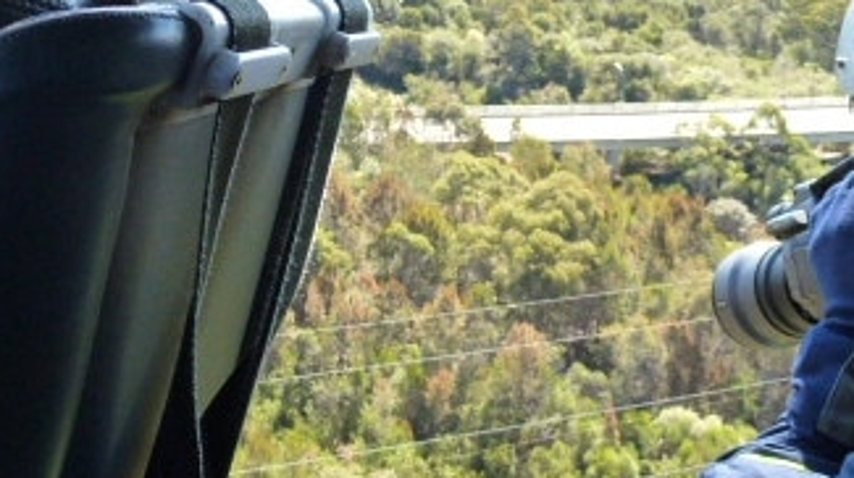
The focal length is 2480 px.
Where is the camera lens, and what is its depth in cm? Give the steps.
Location: (765, 292)
Opposite edges: (744, 345), (786, 240)
Size in pixels = sqrt((786 - 744)^2 + (345 - 240)^2) = 113 px
Actual size: about 9.0 cm
Distance = focal length * actual size / size in pixels = 2480 * 9.0 / 113 = 197.5 cm
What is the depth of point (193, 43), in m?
1.50
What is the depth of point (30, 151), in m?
1.44
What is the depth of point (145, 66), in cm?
146.3
